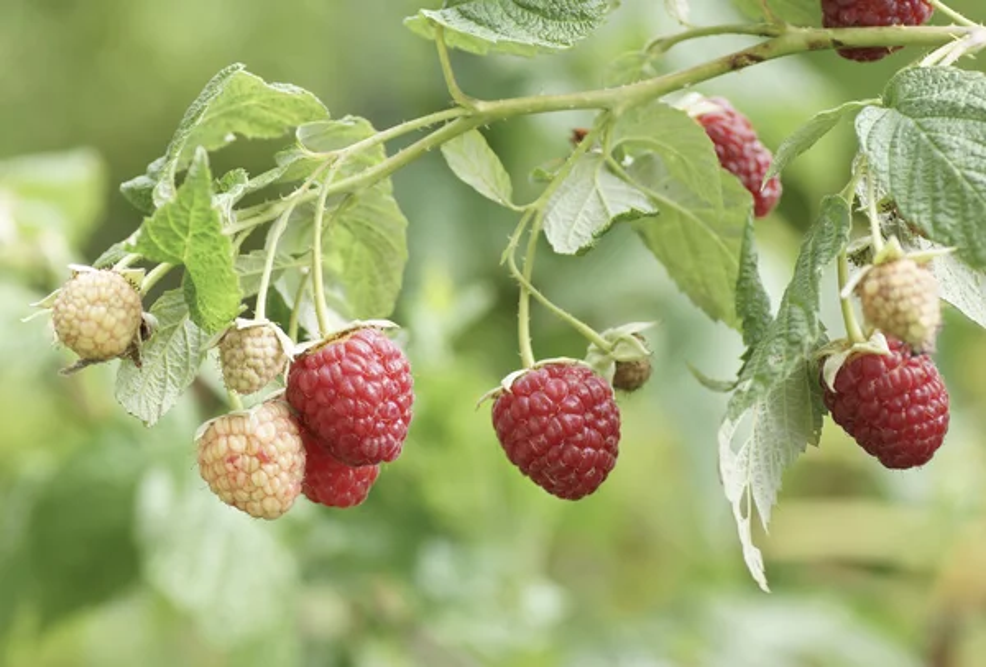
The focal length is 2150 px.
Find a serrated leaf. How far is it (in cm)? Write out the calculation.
Position in the image: (768, 452)
Opposite edges: (743, 559), (804, 358)
Size in the image = √((804 − 743)² + (559 − 358)²) = 210 px
Physical size ≈ 3.5 cm
Depth = focal length × physical size / size in the image = 2150 × 3.5 / 210 = 35.8 cm
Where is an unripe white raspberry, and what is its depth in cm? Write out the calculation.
Position in the image: (253, 459)
Opposite edges: (235, 413), (275, 518)
Size in the image = √((275 − 235)² + (518 − 413)²) = 112 px
Physical size ≈ 1.8 cm
Depth = focal length × physical size / size in the image = 2150 × 1.8 / 112 = 34.6 cm
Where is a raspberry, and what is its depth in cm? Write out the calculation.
Position in the image: (354, 396)
Opposite edges: (331, 340), (383, 460)
Size in the image = √((383 − 331)² + (460 − 340)²) = 131 px
Physical size ≈ 2.1 cm
Depth = focal length × physical size / size in the image = 2150 × 2.1 / 131 = 34.5 cm
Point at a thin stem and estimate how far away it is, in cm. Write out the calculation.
Position in the image: (319, 260)
Opposite edges: (319, 334), (331, 171)
Size in the image = √((331 − 319)² + (334 − 171)²) = 163 px
Physical size ≈ 2.7 cm
Depth = focal length × physical size / size in the image = 2150 × 2.7 / 163 = 35.6 cm
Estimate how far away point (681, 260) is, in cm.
41.5
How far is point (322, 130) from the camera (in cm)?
37.1
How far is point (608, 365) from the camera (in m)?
0.39
